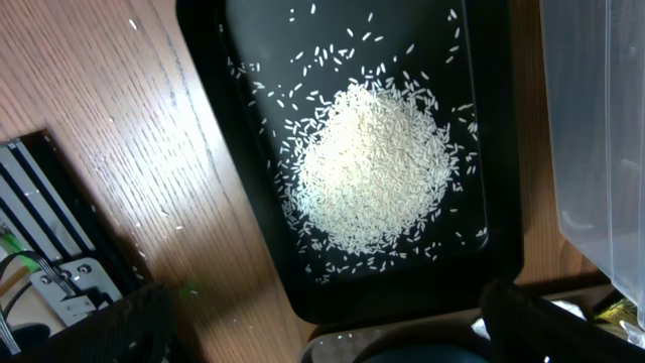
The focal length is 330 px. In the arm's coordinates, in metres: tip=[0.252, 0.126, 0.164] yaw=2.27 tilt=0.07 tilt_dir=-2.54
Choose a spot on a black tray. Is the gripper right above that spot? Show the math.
Black tray: pixel (238, 30)
Where the gripper would land: (322, 142)
Gap right in the picture ≈ -0.059 m
Gap up in the picture ≈ 0.079 m
Picture right, in the arm's axes = (cos(yaw), sin(yaw)) = (cos(2.27), sin(2.27)) = (-0.644, 0.765)
Picture up, in the arm's axes = (-sin(yaw), cos(yaw)) = (-0.765, -0.644)
Move = gap right × picture right + gap up × picture up = -0.059 × (-0.644, 0.765) + 0.079 × (-0.765, -0.644) = (-0.022, -0.096) m
New position = tip + move = (0.252, 0.126) + (-0.022, -0.096) = (0.230, 0.030) m
Length of the move = √((-0.022)² + (-0.096)²) = 0.098 m
Lined up (within 0.02 m)? 0.098 ≥ 0.02, so no
